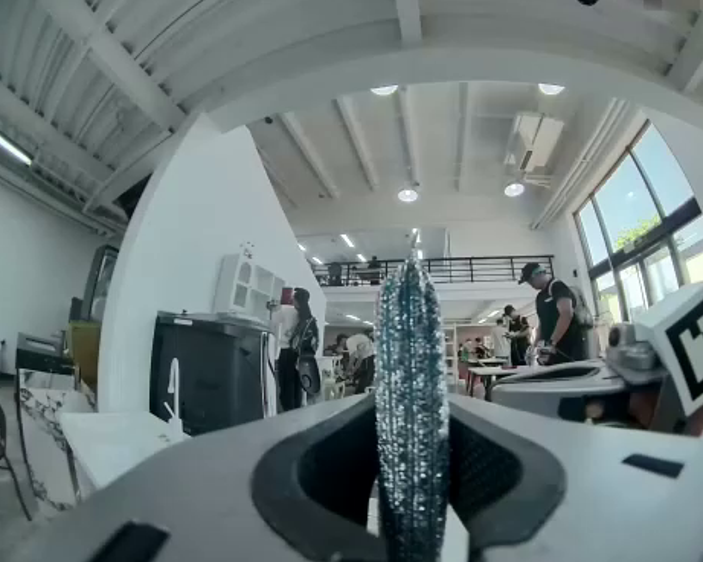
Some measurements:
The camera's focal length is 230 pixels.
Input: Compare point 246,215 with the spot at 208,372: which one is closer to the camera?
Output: The spot at 208,372
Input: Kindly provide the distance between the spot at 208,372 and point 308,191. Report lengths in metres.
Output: 6.87 meters
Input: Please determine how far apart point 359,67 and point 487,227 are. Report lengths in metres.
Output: 5.78 meters
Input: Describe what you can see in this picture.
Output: I see a wide-angle view of a bright, high-ceilinged workspace with several people in the background, and a glittery, ridged, upright object close in front of me.
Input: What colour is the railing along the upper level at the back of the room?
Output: The railing is black.
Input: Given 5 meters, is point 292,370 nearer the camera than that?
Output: Yes
